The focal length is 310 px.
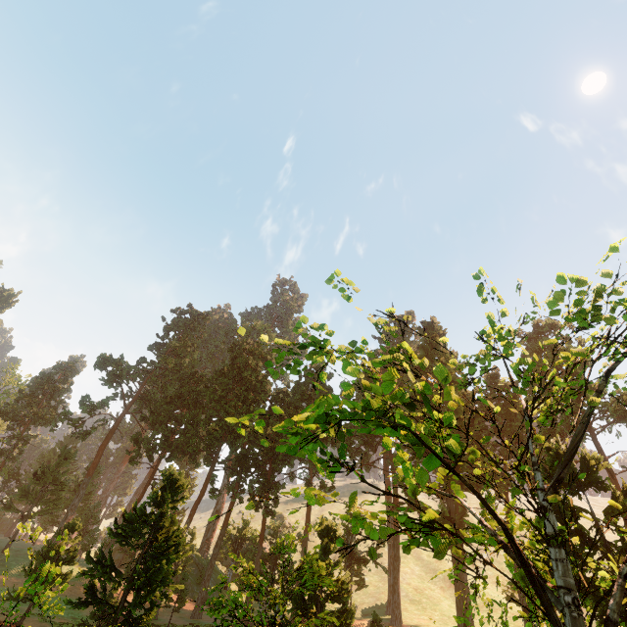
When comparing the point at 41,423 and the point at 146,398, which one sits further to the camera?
the point at 41,423

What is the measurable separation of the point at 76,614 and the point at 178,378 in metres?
23.8

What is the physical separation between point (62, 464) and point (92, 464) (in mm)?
6635

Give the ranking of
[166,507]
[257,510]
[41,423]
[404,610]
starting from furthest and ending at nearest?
[41,423] → [404,610] → [257,510] → [166,507]

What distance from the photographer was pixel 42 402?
49344mm

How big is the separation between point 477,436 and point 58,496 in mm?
50721

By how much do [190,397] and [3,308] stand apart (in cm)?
5983

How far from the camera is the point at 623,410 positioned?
26641 mm

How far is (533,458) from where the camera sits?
7227mm

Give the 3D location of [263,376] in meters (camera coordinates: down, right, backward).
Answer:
(8.47, -6.76, -42.00)

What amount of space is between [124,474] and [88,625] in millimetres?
61131

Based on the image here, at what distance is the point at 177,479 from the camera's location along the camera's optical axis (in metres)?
17.0

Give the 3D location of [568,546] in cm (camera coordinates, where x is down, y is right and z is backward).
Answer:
(986, 1081, -1328)

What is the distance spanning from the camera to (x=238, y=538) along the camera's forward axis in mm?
44000

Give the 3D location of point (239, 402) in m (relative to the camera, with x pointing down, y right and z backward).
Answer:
(11.07, -9.23, -39.12)

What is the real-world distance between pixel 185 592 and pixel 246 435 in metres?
13.7

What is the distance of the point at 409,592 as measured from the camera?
38719 millimetres

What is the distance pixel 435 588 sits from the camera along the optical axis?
1592 inches

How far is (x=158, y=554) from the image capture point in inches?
591

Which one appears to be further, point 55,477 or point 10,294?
point 10,294

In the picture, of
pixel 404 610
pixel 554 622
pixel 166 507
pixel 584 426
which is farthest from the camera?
pixel 404 610

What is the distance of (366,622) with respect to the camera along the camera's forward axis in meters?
30.0

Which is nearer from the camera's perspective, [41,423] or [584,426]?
[584,426]
